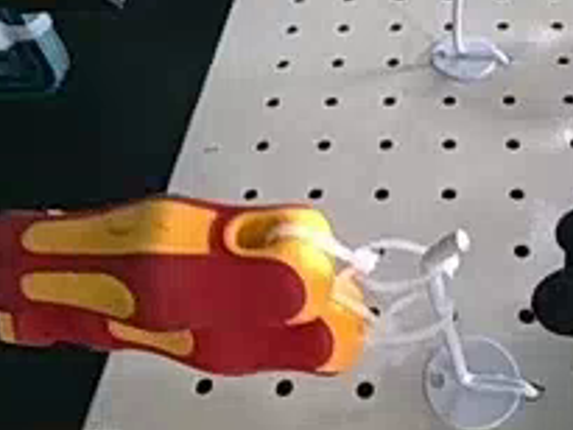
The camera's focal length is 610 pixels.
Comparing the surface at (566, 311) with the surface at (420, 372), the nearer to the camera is the surface at (566, 311).
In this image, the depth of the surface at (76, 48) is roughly 454 millimeters.
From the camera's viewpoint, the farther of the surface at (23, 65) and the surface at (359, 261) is the surface at (23, 65).
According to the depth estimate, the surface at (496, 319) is 215 millimeters from the camera.
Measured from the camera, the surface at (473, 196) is 250 millimeters away.
